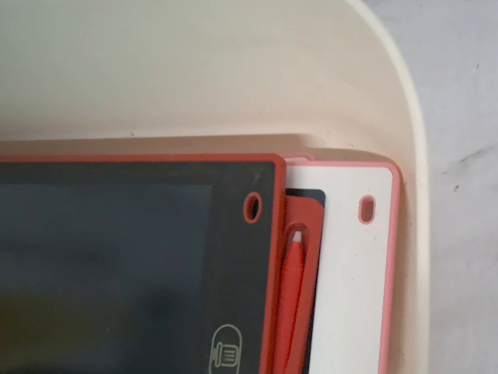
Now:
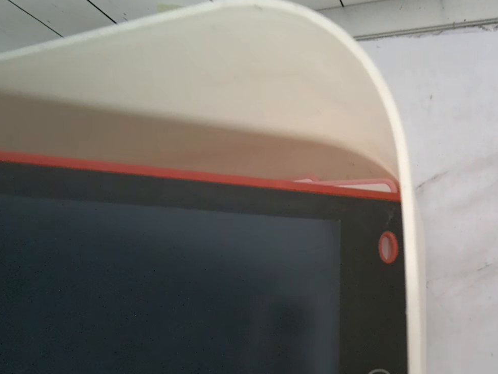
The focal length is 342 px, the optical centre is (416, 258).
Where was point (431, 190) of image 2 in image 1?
[474, 165]
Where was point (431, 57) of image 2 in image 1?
[478, 22]
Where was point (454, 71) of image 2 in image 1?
out of view
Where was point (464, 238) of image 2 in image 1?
out of view
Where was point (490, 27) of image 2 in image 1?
out of view
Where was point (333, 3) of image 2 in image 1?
out of view
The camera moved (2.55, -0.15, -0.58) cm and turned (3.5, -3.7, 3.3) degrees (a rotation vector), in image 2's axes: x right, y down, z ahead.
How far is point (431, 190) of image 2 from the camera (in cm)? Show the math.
Match in image 1: (474, 165)
Lens distortion: small, but non-square pixels can throw off triangulation
Estimated depth ≈ 15.1 cm
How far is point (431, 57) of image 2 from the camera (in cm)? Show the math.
Match in image 1: (478, 22)
Lens distortion: small, but non-square pixels can throw off triangulation
Estimated depth ≈ 16.3 cm
